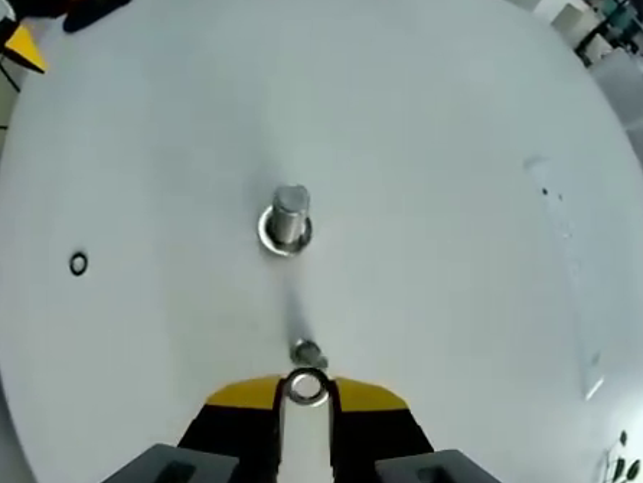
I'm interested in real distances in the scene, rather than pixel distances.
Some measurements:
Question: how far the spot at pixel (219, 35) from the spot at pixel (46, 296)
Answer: About 30 cm

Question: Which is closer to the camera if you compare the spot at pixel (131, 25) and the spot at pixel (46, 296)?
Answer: The spot at pixel (46, 296)

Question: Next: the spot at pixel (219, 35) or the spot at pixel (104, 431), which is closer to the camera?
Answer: The spot at pixel (104, 431)

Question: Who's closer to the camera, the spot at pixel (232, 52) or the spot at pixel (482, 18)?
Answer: The spot at pixel (232, 52)

